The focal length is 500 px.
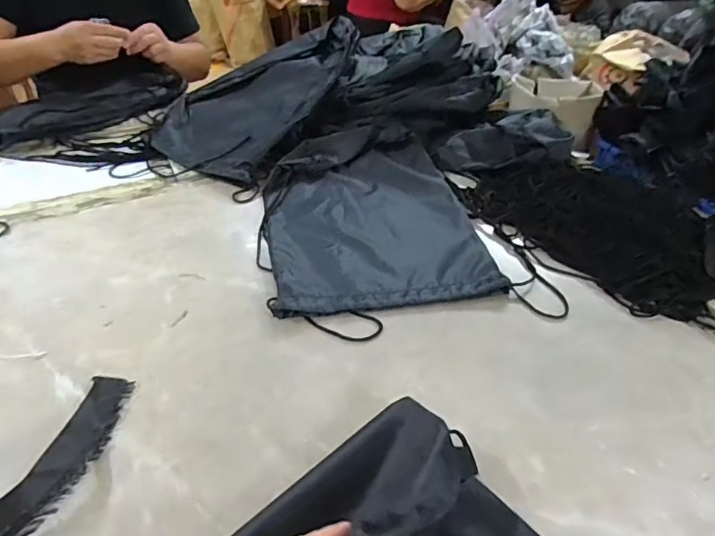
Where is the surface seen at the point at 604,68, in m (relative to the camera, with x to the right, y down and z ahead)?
(0.907, -0.734, 1.824)

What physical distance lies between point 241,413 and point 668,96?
4.925ft

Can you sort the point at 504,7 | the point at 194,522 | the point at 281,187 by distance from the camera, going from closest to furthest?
1. the point at 194,522
2. the point at 281,187
3. the point at 504,7

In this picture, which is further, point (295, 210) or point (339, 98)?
point (339, 98)

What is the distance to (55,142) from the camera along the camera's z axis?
2.910ft

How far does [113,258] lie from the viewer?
0.631 meters

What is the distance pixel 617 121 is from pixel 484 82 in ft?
2.996

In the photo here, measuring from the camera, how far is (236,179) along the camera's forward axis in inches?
30.25

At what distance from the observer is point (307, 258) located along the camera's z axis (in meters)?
0.631

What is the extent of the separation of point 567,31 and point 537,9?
5.36 inches

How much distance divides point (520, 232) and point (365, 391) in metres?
0.342

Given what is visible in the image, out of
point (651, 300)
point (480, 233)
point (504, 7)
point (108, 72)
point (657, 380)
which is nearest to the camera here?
point (657, 380)

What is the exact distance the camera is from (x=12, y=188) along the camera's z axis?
2.515 ft

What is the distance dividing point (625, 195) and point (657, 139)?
108.3 cm

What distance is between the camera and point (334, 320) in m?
0.553

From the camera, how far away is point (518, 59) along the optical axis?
1.787 metres

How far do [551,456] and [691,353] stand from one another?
0.215 meters

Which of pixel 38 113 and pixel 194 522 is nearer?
pixel 194 522

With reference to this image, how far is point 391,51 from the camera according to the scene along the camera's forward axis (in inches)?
41.54

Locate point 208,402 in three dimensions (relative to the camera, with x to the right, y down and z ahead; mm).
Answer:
(-143, 129, 476)

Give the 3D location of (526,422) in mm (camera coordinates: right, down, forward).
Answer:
(156, 143, 457)

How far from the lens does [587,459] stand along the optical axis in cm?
43.3

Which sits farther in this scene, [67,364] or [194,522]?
[67,364]
